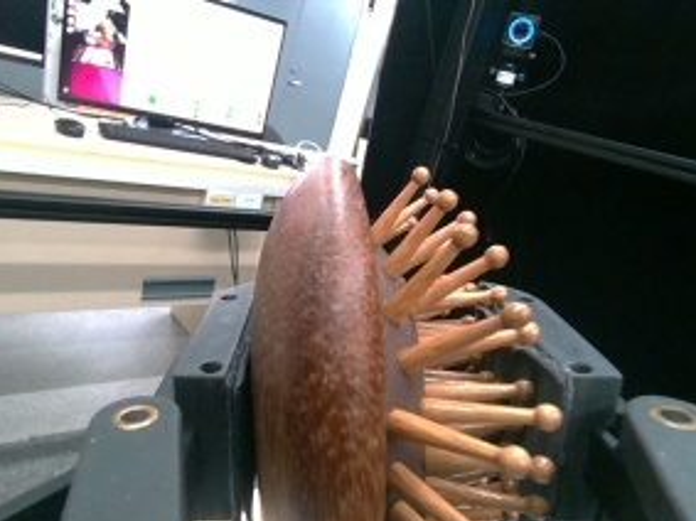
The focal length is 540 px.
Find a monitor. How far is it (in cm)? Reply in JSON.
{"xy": [170, 60], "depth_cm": 150.4}
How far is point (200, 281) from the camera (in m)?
1.52
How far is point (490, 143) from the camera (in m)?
1.36
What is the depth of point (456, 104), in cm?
126.5
